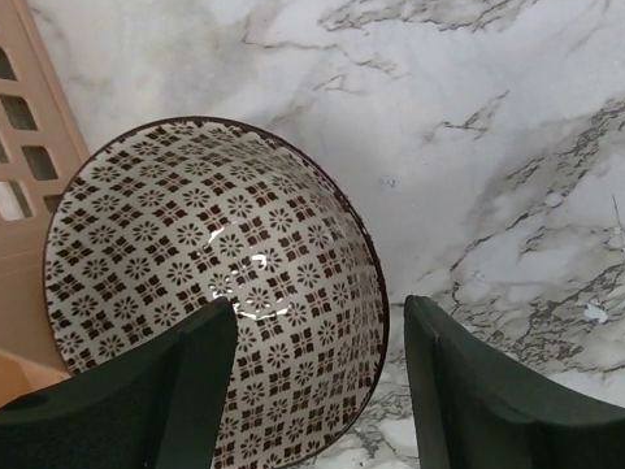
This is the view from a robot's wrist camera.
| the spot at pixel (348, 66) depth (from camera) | 0.196 m |
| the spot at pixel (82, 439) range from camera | 0.064 m |
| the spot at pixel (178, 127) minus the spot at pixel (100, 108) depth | -0.073 m |
